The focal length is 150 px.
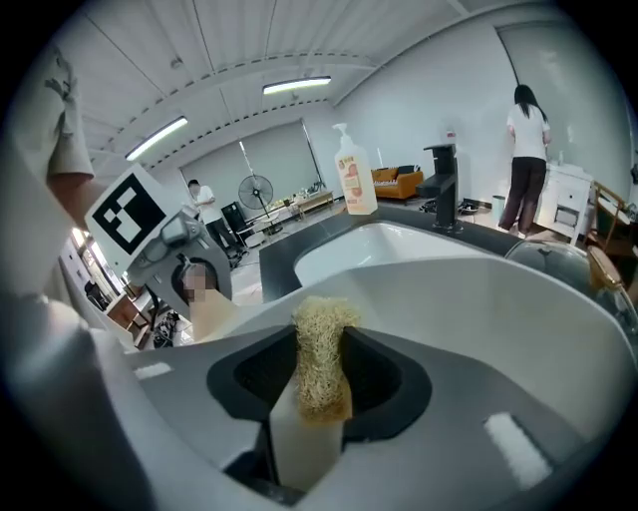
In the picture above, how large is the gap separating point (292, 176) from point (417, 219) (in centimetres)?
392.0

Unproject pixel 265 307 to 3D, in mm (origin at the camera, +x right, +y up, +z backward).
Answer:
(-44, -43, -110)

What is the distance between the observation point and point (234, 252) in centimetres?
276.3

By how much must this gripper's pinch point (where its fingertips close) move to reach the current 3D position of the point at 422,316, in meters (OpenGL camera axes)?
(0.094, -0.002, -0.005)

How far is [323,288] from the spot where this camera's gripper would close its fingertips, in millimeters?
29

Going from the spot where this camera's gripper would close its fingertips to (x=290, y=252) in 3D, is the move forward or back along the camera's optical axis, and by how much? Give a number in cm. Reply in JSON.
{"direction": "forward", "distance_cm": 31.9}

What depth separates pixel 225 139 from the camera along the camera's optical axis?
8.573 ft

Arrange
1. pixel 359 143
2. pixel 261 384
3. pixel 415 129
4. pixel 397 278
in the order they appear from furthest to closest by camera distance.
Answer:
pixel 359 143 → pixel 415 129 → pixel 397 278 → pixel 261 384

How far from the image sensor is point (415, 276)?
0.344ft

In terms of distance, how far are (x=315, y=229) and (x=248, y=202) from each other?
3.16 m

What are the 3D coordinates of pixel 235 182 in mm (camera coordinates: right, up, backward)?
(-2005, 1654, -3022)

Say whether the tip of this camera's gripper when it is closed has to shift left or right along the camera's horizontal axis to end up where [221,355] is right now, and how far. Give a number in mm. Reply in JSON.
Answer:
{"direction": "left", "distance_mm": 35}

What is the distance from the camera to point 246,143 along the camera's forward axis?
2887mm

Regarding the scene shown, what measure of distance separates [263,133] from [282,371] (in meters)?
4.38

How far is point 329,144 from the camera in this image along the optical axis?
345.6cm

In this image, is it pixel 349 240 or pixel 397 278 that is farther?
pixel 349 240

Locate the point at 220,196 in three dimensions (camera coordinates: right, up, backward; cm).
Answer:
(-235.8, 133.3, -299.0)

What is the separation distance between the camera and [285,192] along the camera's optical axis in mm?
3712

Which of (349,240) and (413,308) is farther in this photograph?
(349,240)

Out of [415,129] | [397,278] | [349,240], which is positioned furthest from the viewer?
[415,129]

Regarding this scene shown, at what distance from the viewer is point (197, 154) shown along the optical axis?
2.48 meters

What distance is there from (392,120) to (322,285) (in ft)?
11.48

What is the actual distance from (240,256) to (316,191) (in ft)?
8.04

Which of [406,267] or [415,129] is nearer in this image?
[406,267]

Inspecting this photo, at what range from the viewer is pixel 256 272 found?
2035mm

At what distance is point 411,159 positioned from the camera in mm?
2304

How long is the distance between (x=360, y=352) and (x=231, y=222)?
3561mm
